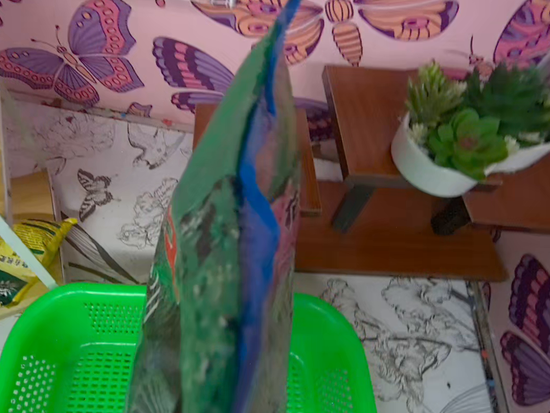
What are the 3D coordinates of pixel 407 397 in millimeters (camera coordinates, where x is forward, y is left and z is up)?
(497, -156, -217)

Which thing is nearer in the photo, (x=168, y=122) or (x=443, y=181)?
(x=443, y=181)

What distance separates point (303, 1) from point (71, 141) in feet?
1.456

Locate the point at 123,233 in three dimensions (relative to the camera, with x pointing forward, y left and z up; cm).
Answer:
(51.7, 23.6, -3.8)

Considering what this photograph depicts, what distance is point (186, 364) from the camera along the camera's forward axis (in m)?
0.063

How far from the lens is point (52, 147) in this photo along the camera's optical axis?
1.847 ft

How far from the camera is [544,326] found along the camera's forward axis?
0.530m

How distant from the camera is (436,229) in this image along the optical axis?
1.991 ft

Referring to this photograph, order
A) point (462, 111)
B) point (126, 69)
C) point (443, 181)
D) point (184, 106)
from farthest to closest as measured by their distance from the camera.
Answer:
1. point (184, 106)
2. point (126, 69)
3. point (443, 181)
4. point (462, 111)

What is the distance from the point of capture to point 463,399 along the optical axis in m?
0.510

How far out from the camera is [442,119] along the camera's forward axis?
0.321 meters

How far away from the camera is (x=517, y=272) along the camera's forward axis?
0.581 meters

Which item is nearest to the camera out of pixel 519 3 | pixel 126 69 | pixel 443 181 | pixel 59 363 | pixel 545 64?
pixel 443 181

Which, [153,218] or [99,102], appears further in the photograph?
[99,102]

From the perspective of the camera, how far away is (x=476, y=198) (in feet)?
1.500

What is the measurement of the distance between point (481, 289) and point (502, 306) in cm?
4.7

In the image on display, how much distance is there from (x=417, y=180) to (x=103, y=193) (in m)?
0.453

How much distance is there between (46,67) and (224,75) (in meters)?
0.342

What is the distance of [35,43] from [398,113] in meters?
0.597

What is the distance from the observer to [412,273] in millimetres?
570

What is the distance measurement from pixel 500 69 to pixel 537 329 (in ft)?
1.173

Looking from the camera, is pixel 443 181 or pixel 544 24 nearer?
pixel 443 181

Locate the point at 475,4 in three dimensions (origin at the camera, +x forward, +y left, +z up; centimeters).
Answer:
(47.7, -24.7, 23.9)
